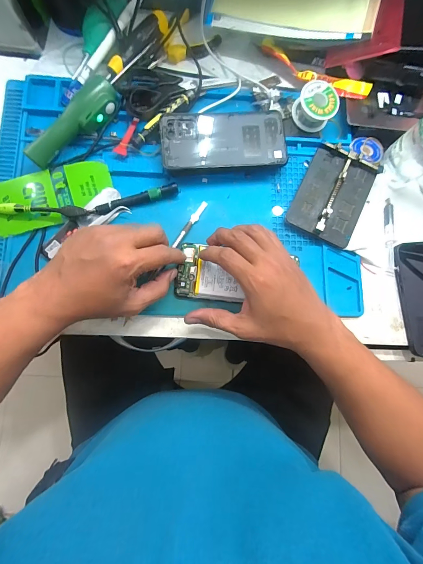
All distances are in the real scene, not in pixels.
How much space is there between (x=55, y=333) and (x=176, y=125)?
0.286 metres

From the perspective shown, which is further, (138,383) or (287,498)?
(138,383)

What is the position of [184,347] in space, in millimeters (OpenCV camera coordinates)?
(-92, 226, 966)

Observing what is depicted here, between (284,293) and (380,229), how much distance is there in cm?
21.4

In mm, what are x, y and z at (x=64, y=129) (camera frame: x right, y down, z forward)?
(-180, -187, 344)

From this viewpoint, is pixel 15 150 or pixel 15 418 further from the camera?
pixel 15 418

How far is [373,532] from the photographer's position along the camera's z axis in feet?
0.696

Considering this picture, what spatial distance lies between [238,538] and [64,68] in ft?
1.843

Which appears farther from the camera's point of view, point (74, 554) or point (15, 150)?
point (15, 150)

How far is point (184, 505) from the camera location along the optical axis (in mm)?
215

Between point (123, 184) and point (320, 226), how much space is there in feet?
0.866

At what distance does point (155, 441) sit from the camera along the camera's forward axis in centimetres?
28.6

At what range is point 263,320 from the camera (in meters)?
0.292

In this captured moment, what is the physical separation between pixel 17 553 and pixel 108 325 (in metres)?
0.206

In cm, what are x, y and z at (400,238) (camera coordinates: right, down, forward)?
(25.4, -5.8, 37.7)

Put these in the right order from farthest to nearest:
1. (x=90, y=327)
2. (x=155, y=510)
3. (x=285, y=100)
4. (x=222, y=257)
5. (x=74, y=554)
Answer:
(x=285, y=100), (x=90, y=327), (x=222, y=257), (x=155, y=510), (x=74, y=554)

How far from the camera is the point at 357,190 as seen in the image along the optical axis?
0.384m

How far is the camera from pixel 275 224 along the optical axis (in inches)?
14.94

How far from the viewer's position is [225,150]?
0.361 metres

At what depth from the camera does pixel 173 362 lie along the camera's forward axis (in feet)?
3.448

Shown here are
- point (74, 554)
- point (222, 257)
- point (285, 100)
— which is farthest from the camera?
point (285, 100)

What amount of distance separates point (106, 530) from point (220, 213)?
334 mm

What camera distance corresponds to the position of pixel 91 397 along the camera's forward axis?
525 mm
